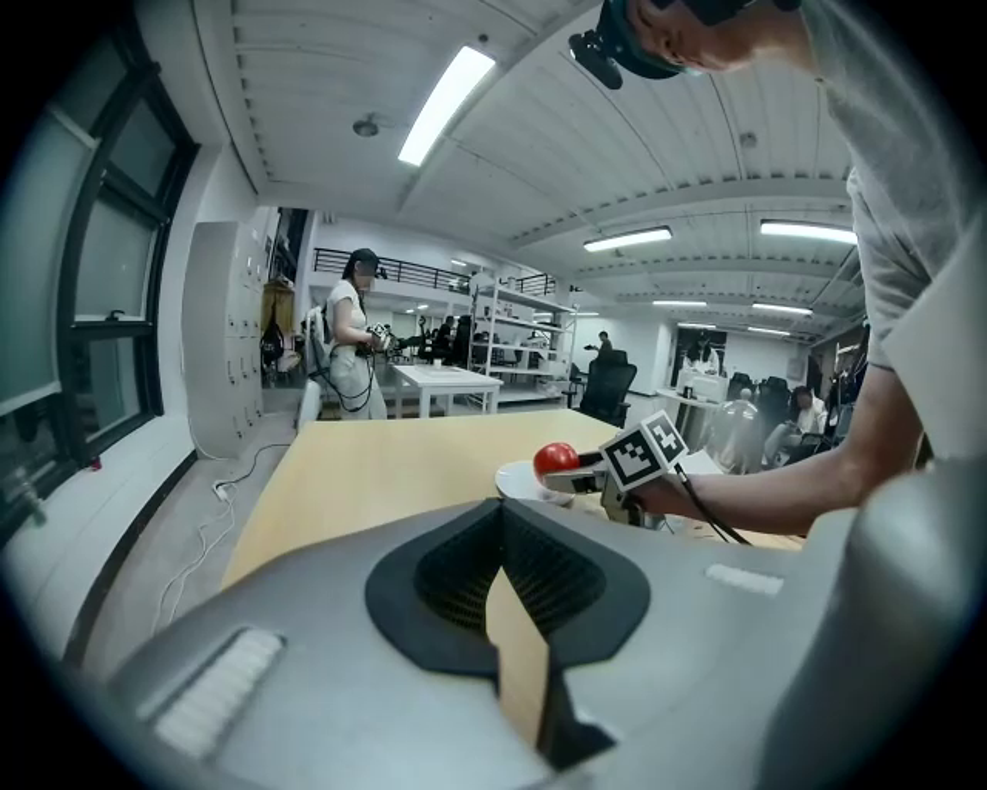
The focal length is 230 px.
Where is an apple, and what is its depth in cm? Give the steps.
Location: (557, 457)
Endpoints: (532, 463), (577, 453)
Span in pixels = √((577 - 532)² + (463 - 453)²) = 46 px
Real span ≈ 7.7 cm
Depth = focal length · real span / span in pixels = 230 · 7.7 / 46 = 38.5 cm
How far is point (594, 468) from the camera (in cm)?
28.9
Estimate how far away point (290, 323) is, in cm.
246.2
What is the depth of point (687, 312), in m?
4.47
